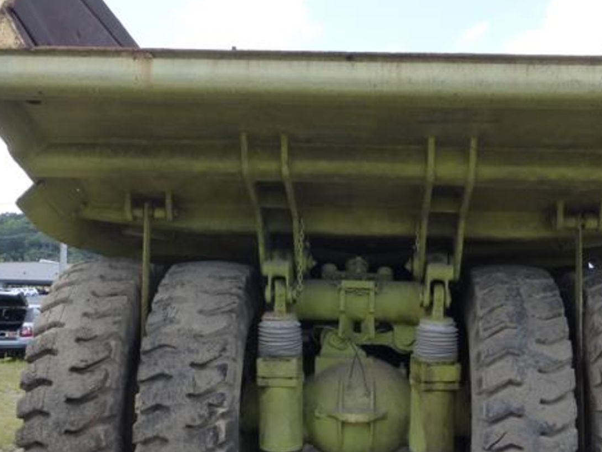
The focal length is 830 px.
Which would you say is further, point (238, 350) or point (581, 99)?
point (238, 350)

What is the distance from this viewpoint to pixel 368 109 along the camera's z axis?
294cm

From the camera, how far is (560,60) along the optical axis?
281 centimetres

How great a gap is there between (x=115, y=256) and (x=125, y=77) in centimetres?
227

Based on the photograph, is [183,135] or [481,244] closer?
[183,135]

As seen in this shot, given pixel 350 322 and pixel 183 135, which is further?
pixel 350 322

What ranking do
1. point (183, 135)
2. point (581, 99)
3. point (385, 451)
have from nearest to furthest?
point (581, 99) → point (183, 135) → point (385, 451)

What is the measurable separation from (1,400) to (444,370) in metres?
8.56

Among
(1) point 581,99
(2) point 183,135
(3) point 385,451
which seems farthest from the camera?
(3) point 385,451

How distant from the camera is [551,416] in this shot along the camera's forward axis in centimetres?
322

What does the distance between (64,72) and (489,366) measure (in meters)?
1.97

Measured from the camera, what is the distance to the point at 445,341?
145 inches

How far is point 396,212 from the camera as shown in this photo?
12.5ft

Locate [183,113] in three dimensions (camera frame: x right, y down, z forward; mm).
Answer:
(-437, -420, 3141)

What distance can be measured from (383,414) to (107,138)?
5.72 feet

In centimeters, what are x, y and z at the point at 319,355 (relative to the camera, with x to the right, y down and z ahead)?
(9, 65, 418)

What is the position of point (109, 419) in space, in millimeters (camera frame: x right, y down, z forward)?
(-797, 805, 3488)

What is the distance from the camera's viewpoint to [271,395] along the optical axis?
3790mm

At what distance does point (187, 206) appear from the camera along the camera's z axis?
3881 millimetres

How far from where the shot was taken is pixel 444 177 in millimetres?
3334

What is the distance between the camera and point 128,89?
9.60 ft

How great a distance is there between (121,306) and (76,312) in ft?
0.62

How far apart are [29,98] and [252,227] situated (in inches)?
49.3
